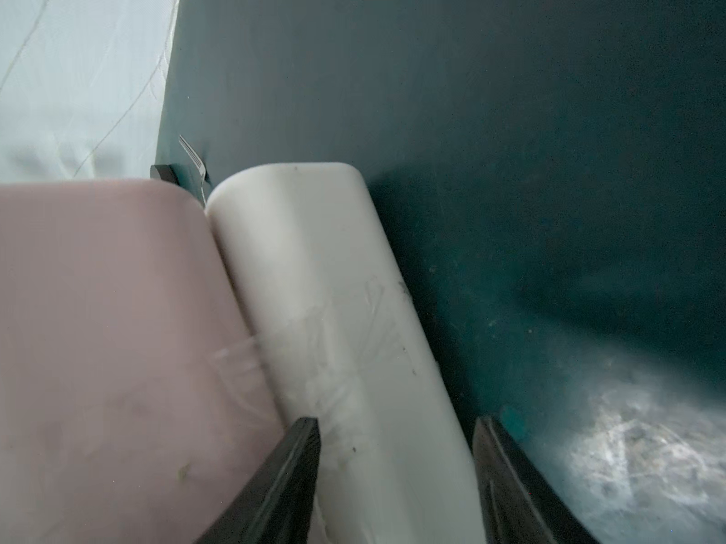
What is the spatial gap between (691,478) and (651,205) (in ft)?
0.257

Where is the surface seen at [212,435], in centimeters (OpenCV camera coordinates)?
(-4.8, 4.9, 10.1)

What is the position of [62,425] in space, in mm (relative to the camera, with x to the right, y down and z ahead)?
(-82, 39, 89)

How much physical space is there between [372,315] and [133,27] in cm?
45.2

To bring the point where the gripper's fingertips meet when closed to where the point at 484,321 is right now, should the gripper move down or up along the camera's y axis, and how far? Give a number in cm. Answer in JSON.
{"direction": "up", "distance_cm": 3.1}

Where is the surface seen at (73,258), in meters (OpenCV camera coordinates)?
(-0.090, -0.004, 0.101)

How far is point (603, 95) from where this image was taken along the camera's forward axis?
0.281 ft

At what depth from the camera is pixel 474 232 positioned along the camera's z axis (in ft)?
0.410

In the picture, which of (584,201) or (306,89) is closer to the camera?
(584,201)

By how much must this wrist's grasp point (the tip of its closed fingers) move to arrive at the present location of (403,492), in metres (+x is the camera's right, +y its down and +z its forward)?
(0.004, 0.026, 0.018)

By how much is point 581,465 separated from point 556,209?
9.0cm

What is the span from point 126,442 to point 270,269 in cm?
6.4

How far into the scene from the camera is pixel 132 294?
104mm

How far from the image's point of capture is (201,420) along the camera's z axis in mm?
101

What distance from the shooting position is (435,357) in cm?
15.4

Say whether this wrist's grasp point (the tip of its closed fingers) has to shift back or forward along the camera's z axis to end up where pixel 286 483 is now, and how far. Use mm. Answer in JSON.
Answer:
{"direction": "back", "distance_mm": 22}

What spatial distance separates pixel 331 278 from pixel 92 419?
8.1 centimetres

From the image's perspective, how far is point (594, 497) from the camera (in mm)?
109

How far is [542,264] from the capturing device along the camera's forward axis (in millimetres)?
107

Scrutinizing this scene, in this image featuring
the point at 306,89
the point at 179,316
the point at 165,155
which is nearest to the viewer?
the point at 179,316

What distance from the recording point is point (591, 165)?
91mm

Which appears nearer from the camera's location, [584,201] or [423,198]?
[584,201]

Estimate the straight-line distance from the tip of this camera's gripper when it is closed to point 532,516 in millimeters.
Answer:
43

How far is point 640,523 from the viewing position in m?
0.099

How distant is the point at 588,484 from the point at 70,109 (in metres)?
0.627

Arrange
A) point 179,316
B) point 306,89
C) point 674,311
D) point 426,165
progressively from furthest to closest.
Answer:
point 306,89 > point 426,165 > point 179,316 > point 674,311
